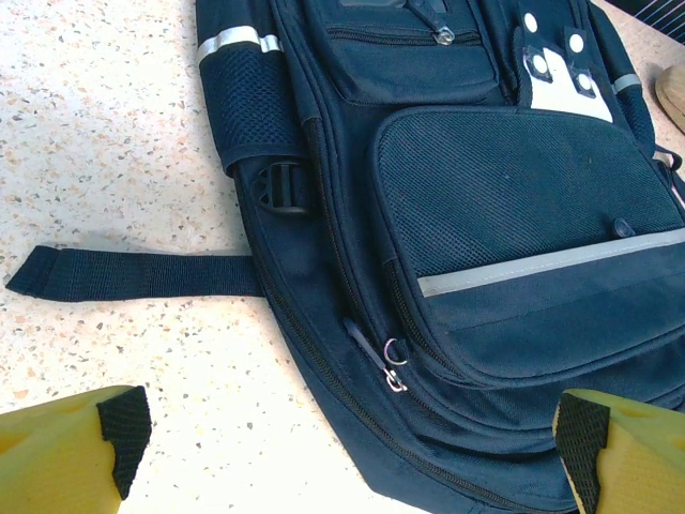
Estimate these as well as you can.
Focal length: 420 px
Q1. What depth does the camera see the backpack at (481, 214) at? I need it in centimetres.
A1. Around 23.8 cm.

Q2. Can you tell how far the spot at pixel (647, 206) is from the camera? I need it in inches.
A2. The spot at pixel (647, 206) sits about 11.9 in away.

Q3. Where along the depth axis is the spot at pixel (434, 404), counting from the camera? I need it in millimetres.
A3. About 201 mm.

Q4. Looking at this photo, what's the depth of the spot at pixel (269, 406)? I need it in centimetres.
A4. Close to 23.7 cm.

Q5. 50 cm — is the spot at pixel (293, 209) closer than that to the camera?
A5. Yes

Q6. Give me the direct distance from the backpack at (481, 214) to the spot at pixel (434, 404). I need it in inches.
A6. Best guess: 4.2 in.

